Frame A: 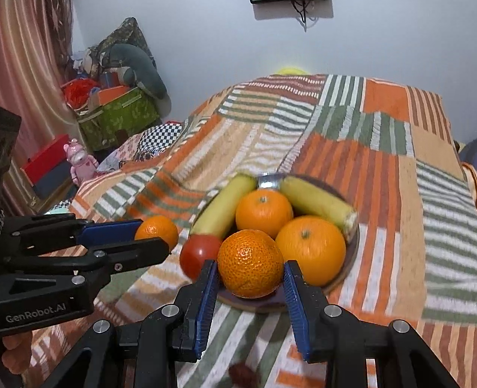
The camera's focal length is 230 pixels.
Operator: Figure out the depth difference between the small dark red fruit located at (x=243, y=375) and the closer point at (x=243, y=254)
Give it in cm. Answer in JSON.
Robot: {"estimate_cm": 3.4}
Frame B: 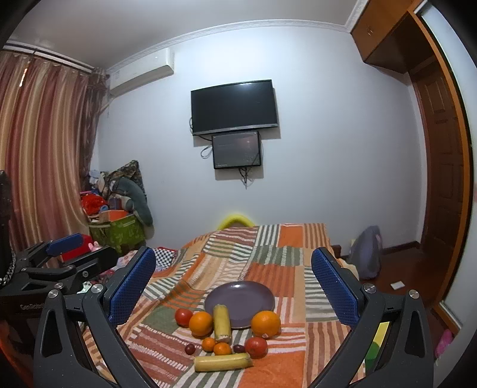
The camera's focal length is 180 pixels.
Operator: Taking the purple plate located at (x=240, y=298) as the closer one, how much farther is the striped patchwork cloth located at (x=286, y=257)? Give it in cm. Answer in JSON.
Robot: {"estimate_cm": 20.0}
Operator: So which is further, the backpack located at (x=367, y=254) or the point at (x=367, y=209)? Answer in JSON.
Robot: {"estimate": "point at (x=367, y=209)"}
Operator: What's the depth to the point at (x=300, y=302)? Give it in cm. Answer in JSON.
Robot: {"estimate_cm": 41.9}
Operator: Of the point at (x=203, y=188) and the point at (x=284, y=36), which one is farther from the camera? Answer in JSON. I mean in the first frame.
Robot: {"estimate": "point at (x=284, y=36)"}
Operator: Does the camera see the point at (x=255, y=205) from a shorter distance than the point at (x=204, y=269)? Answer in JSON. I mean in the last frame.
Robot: {"estimate": false}
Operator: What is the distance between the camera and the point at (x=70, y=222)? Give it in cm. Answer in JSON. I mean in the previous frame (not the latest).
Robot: {"estimate_cm": 14.1}
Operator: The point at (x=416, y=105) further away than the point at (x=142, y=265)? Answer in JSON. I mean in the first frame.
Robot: {"estimate": true}
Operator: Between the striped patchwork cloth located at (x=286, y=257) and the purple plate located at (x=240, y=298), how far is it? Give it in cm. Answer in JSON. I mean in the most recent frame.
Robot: {"estimate_cm": 28.1}
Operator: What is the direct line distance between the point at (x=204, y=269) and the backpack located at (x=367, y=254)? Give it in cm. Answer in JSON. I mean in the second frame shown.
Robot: {"estimate_cm": 131.5}
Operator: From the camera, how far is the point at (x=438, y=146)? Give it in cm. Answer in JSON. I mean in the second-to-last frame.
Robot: {"estimate_cm": 32.8}
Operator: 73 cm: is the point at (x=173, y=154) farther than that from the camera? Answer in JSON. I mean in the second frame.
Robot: {"estimate": true}
